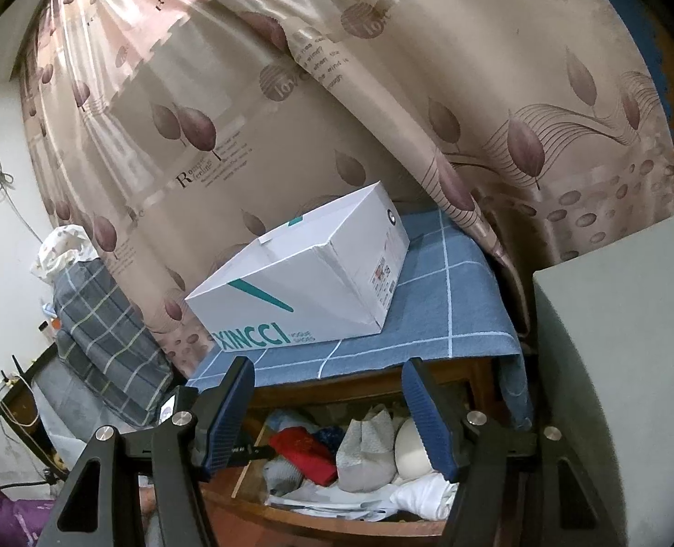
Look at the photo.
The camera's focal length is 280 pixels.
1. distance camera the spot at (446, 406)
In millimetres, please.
Depth: 90 millimetres.
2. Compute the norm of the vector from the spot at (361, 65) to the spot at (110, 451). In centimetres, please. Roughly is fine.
Estimated: 44 centimetres.
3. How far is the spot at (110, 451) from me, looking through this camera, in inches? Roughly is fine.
Looks like 2 inches.
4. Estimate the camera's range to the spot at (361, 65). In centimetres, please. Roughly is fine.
Roughly 32 centimetres.
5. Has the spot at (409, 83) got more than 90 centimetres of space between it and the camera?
No
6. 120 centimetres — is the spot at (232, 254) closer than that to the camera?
Yes
